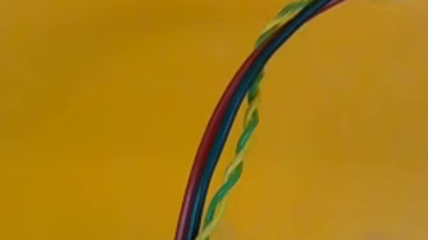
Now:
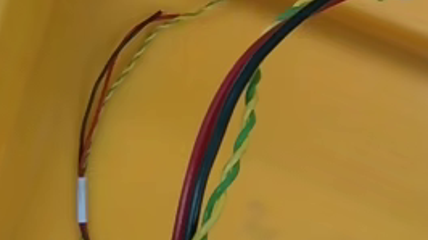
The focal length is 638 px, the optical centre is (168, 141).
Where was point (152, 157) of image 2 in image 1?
[8, 200]
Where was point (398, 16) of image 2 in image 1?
out of view
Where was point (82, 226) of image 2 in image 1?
out of view
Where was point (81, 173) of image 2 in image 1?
out of view
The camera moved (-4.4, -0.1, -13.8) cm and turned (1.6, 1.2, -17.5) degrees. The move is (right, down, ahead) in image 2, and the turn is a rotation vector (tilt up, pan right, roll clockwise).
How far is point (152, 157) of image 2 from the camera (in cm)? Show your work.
In image 1: (8, 200)
Lens distortion: small
Without the rotation = (8, 200) rotated by (-1.6, -1.2, 17.5) degrees = (-20, 165)
Disparity in x = -20 - 152 = -172 px
Pixels from centre = -20 - 168 = -188 px
Depth = (focal length * move right - pixels from centre * move ahead) / disparity = (638 * (-4.4) - (-188) * (-13.8)) / (-172) = (-2807.2 - 2594.4) / (-172) = -5401.6 / (-172) = 31.4 cm
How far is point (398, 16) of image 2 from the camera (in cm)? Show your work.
In image 1: out of view, so can't triangulate
Depth: about 23.3 cm
